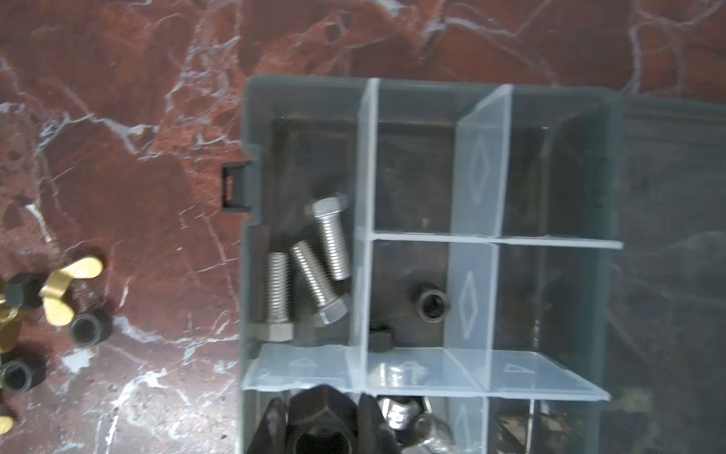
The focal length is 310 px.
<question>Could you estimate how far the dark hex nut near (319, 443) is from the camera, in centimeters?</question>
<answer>Somewhere near 9.0 cm.</answer>
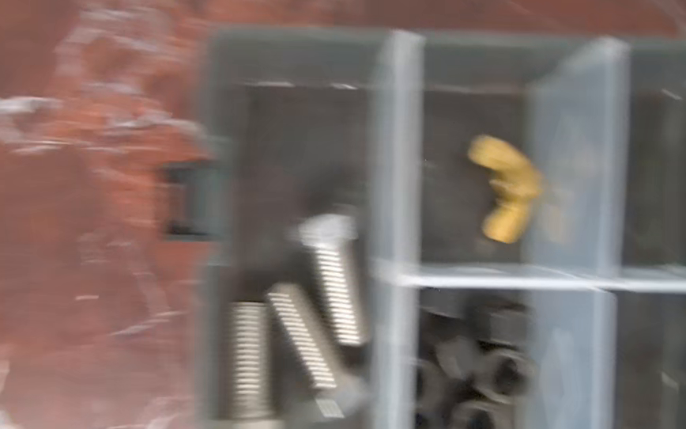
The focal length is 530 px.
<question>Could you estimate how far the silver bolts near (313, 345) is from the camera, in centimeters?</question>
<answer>Somewhere near 20.5 cm.</answer>
